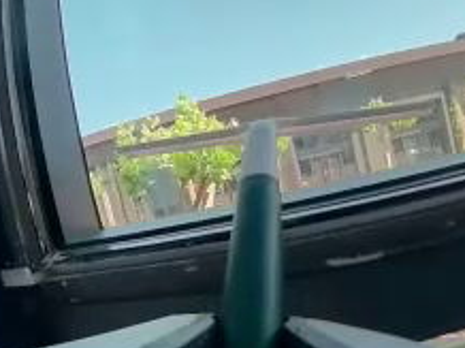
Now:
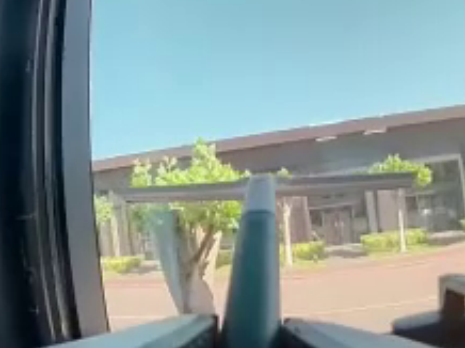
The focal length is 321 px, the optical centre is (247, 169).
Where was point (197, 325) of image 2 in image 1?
on the gripper
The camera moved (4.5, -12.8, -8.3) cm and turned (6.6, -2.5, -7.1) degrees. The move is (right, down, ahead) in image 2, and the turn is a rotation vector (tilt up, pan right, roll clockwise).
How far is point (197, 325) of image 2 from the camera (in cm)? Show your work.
Match in image 1: it moves with the camera, so can't triangulate
Depth ≈ 9.6 cm
